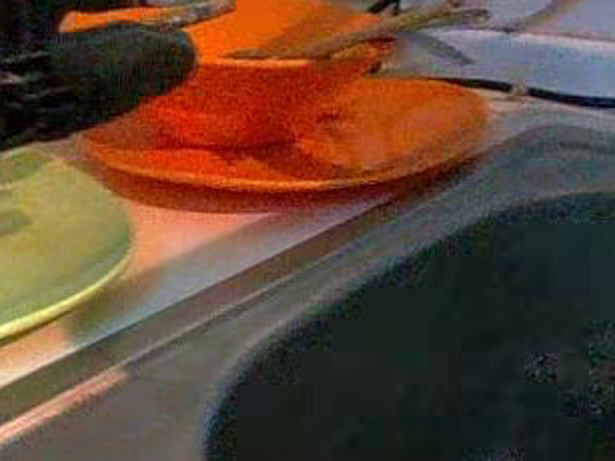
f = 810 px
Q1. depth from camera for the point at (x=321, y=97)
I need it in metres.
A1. It's roughly 0.419 m from the lens.

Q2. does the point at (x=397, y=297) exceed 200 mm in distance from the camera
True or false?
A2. True

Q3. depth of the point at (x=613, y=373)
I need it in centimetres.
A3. 9.0 cm.

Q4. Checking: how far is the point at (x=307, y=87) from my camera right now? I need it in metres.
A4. Its depth is about 0.401 m.

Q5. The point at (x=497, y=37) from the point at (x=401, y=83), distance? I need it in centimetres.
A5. My estimate is 9.0 cm.

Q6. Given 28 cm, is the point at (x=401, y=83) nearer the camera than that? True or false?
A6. False

